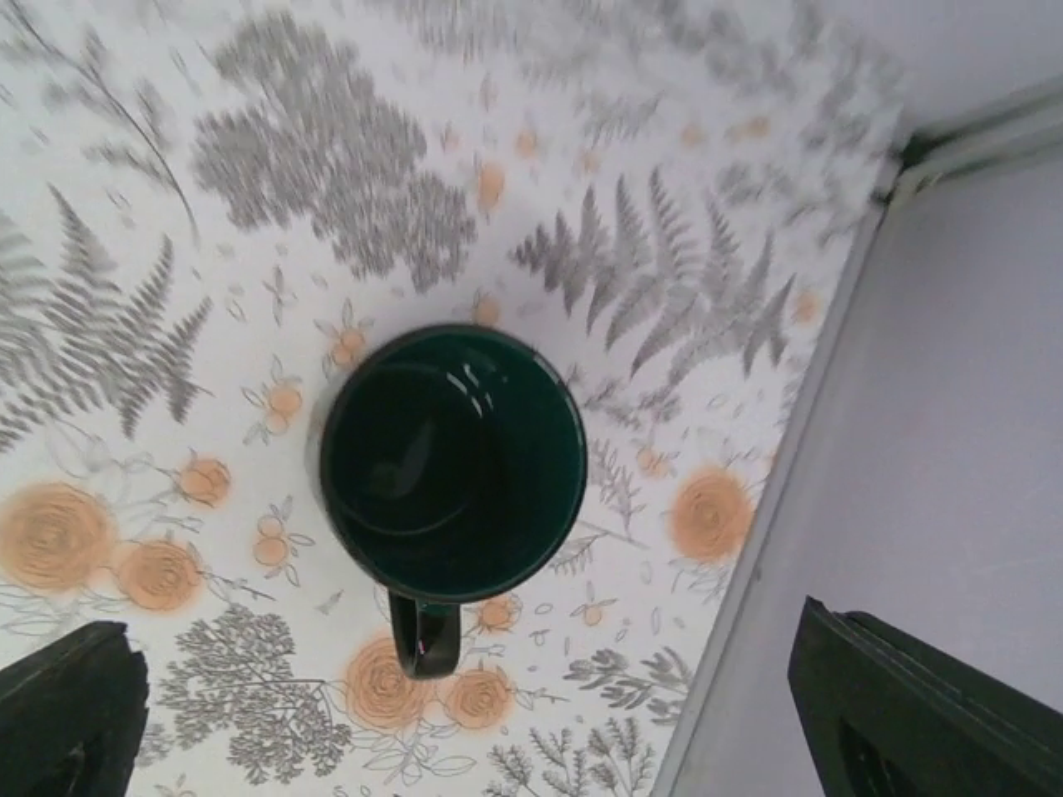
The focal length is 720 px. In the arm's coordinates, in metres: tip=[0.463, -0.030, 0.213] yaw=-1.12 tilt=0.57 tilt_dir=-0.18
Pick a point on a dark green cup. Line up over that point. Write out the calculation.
Dark green cup: at (452, 455)
Going straight down, the gripper lands at: (338, 522)
Offset right in the image ≈ 0.061 m
Offset up in the image ≈ 0.014 m
Image right, in the arm's axes = (cos(yaw), sin(yaw)) = (cos(-1.12), sin(-1.12)) = (0.436, -0.900)
Image up, in the arm's axes = (-sin(yaw), cos(yaw)) = (0.900, 0.436)
Move = offset right * image right + offset up * image up = 0.061 * (0.436, -0.900) + 0.014 * (0.900, 0.436) = (0.039, -0.049) m
Goal = tip + move = (0.463, -0.030) + (0.039, -0.049) = (0.502, -0.079) m
Distance to move = sqrt(0.039^2 + (-0.049)^2) = 0.063 m
Lined up before moving (within 0.02 m)? 0.063 >= 0.02, so no
